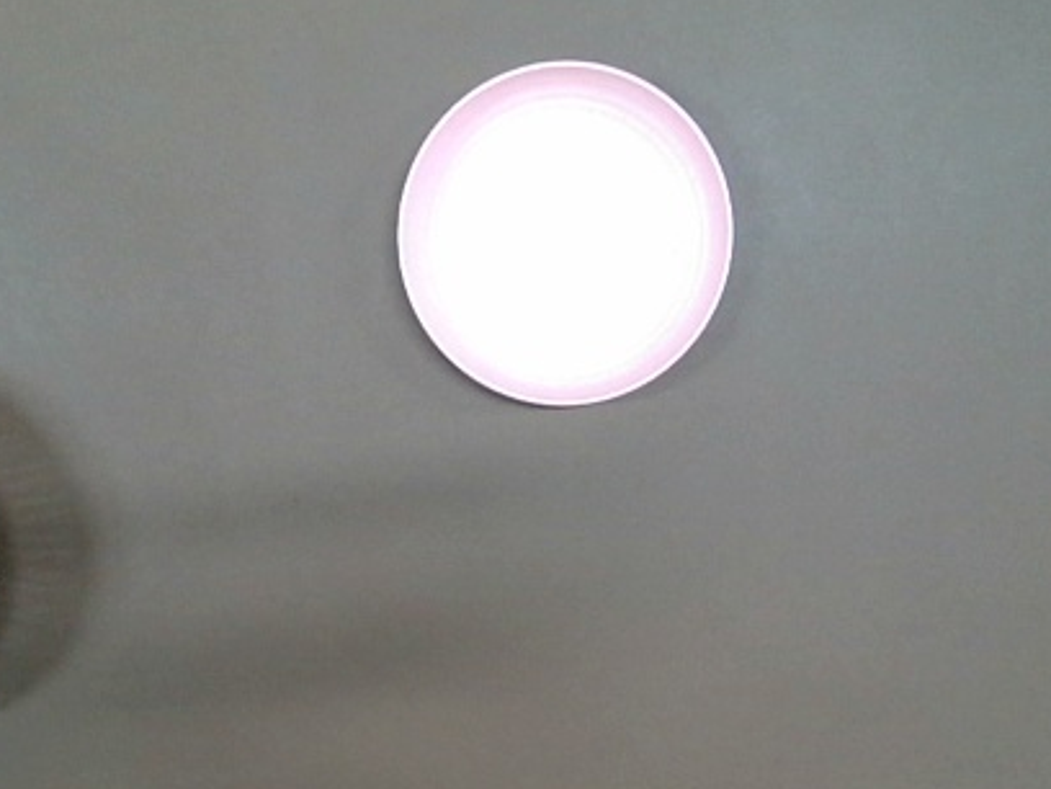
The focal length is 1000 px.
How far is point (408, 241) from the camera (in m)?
0.589
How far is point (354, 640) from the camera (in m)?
0.658
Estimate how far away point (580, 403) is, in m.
0.604
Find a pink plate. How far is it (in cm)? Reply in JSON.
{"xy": [568, 202], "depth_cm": 59.2}
